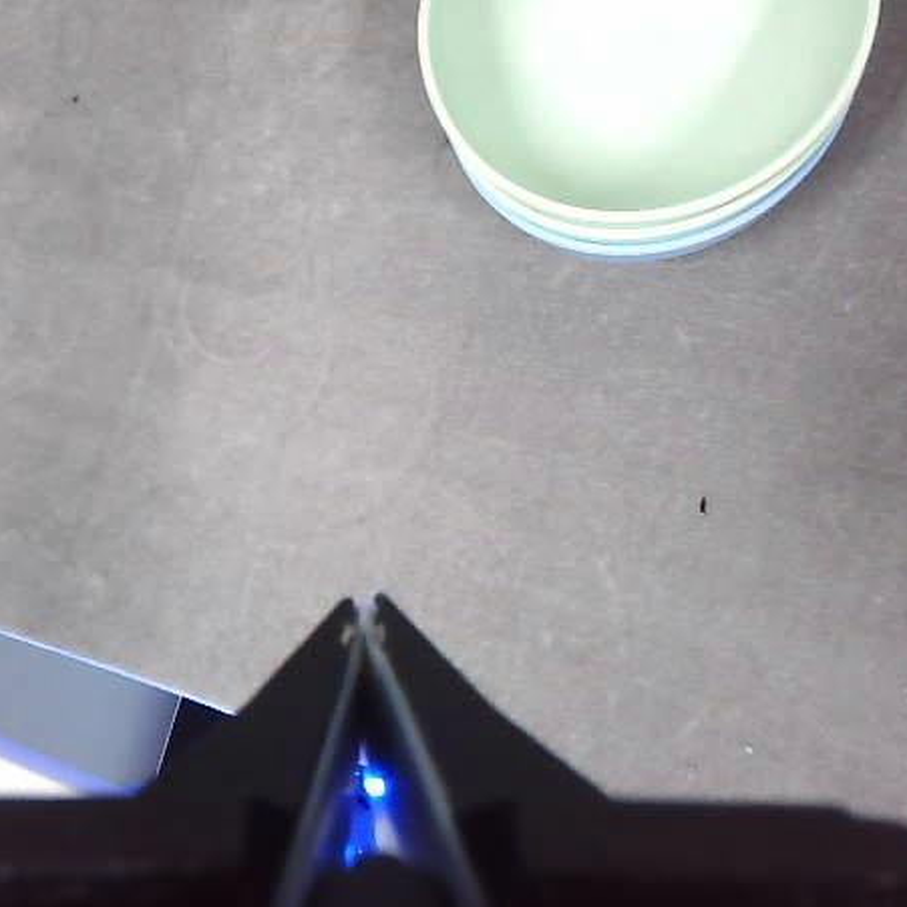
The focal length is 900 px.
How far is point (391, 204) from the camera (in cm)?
38.9
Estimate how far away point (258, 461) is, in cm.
39.1
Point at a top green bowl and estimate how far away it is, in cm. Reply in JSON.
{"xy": [616, 95], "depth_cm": 36.3}
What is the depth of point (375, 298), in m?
0.385
